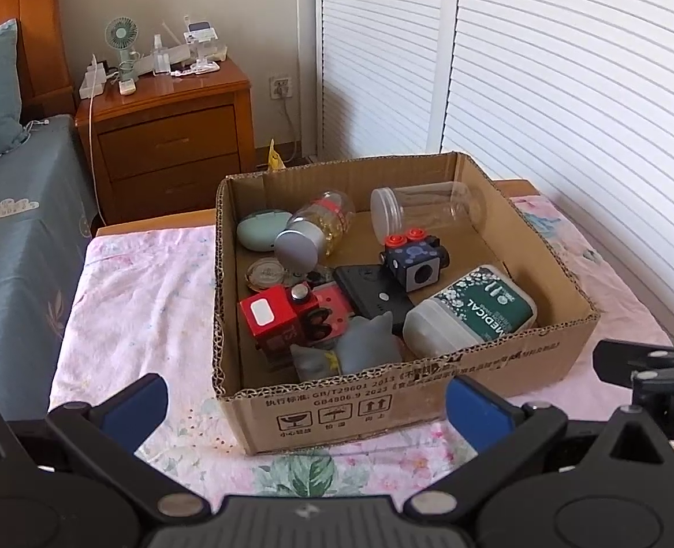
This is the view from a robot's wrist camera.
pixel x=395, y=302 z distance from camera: 33 centimeters
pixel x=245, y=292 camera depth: 36 centimeters
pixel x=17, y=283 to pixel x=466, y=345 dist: 61 centimeters
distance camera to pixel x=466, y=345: 27 centimeters
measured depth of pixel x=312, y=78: 147 centimeters
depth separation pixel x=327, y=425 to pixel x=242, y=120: 86 centimeters
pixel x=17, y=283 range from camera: 51 centimeters
